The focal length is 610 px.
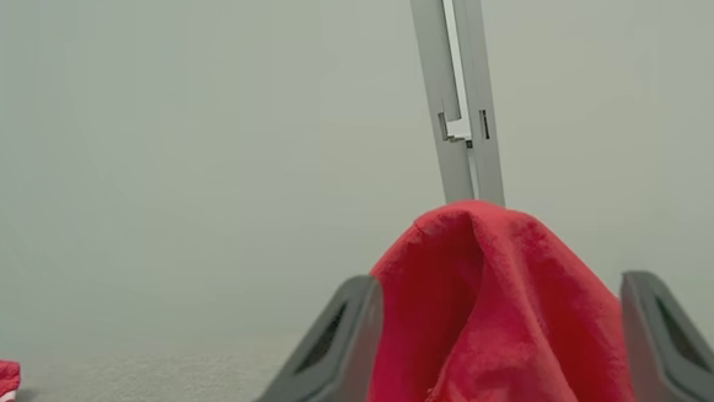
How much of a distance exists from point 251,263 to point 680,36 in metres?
0.642

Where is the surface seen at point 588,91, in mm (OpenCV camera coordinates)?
(267, -128, 680)

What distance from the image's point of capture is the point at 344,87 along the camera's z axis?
2.600 feet

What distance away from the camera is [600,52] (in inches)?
26.14

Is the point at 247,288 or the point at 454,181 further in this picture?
the point at 247,288

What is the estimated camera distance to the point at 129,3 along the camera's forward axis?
33.82 inches

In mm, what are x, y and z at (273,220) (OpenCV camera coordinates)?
(-112, 29, 885)

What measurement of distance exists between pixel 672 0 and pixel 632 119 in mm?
135

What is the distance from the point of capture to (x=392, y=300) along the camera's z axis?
241 millimetres

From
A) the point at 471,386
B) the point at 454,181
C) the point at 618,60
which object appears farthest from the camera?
the point at 454,181

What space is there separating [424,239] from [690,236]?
589mm

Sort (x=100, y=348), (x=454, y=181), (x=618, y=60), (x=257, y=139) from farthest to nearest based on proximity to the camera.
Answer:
(x=100, y=348)
(x=257, y=139)
(x=454, y=181)
(x=618, y=60)

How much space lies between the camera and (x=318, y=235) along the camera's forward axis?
2.846ft

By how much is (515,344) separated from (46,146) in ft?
2.980

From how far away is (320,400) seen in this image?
8.3 cm

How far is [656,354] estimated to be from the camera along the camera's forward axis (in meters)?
0.082

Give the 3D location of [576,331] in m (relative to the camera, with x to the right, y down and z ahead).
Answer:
(0.093, 0.055, 0.244)

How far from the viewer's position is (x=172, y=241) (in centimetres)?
95.2

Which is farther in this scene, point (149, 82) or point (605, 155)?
point (149, 82)

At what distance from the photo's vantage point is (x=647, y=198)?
0.689m

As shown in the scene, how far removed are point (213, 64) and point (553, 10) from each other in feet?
1.437

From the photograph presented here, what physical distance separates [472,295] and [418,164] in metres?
0.551

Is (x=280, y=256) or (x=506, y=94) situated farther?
(x=280, y=256)
